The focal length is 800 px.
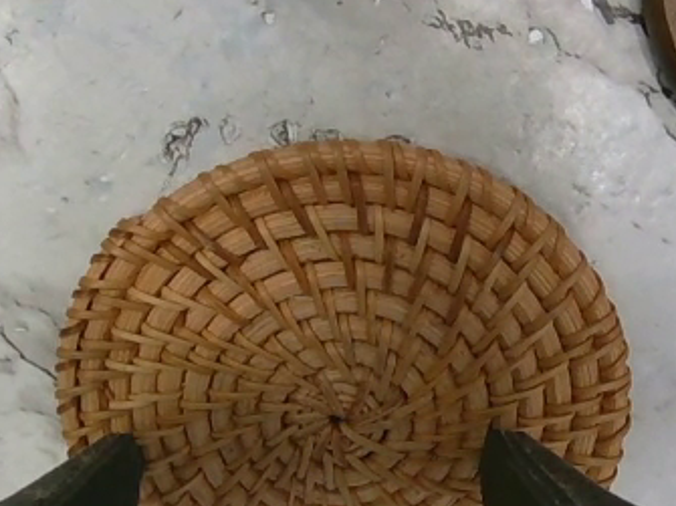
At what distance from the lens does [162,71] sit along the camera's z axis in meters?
0.13

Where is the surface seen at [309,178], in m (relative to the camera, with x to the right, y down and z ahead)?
(-0.004, -0.012, 0.130)

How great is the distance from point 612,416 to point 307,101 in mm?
77

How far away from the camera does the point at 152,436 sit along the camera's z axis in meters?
0.14

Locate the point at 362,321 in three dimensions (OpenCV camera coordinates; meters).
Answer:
(0.004, 0.012, 0.138)

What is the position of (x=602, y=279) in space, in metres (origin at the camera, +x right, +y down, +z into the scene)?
(0.048, 0.005, 0.143)

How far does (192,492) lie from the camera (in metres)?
0.15

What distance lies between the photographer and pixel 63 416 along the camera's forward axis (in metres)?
0.14

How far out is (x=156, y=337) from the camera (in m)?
0.14

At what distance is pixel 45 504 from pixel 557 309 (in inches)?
3.39

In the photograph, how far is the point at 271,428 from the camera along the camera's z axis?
145mm

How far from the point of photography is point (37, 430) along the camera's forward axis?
0.507 feet

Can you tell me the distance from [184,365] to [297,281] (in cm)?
2.6

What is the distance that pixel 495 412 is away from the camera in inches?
5.55

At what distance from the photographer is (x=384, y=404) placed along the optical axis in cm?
14.3

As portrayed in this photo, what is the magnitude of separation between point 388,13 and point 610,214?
0.05m

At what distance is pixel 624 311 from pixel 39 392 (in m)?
0.11

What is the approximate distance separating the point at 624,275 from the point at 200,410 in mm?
80
